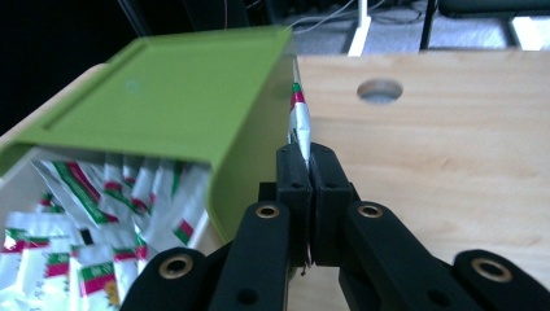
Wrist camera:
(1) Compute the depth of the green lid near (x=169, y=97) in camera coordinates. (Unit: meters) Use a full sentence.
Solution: The camera sees the green lid near (x=169, y=97) at a depth of 0.164 meters.
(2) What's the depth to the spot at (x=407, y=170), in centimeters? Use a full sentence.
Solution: Seen from the camera, the spot at (x=407, y=170) lies at a depth of 24.5 centimeters.
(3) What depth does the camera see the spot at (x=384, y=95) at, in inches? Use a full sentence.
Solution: The spot at (x=384, y=95) has a depth from the camera of 12.9 inches.
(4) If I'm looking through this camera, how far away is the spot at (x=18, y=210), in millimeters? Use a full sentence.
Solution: The spot at (x=18, y=210) appears at a camera distance of 163 millimeters.
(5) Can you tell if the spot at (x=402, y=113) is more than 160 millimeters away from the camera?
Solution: Yes.
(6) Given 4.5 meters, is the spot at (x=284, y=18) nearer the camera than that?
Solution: Yes.
